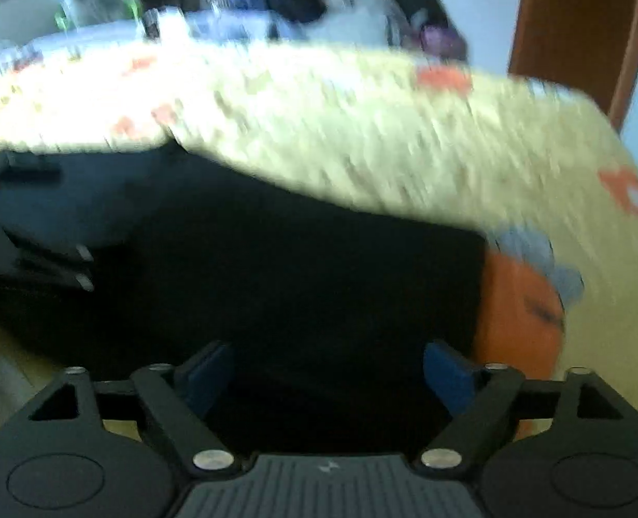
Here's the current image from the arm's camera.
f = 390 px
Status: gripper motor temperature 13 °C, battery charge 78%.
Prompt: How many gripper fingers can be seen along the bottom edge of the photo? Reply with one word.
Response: Two

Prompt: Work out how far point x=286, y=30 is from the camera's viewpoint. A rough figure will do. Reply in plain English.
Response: The estimated depth of point x=286, y=30 from the camera is 98 cm.

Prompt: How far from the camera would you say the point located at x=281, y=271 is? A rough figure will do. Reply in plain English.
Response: The camera sees the point located at x=281, y=271 at a depth of 24 cm.

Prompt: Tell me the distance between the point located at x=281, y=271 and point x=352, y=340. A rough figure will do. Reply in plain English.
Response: The point located at x=281, y=271 and point x=352, y=340 sit about 7 cm from each other.

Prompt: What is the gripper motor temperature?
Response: The gripper motor temperature is 13 °C.

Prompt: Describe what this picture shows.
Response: A robot gripper is held over a black piece of cloth spread on a pale yellow patterned bed cover, with a pile of mixed items blurred in the background.

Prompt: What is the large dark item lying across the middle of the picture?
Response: A piece of black fabric

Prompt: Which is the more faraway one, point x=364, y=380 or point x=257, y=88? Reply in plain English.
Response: Ranking point x=364, y=380 and point x=257, y=88 by depth, the farther comes out as point x=257, y=88.

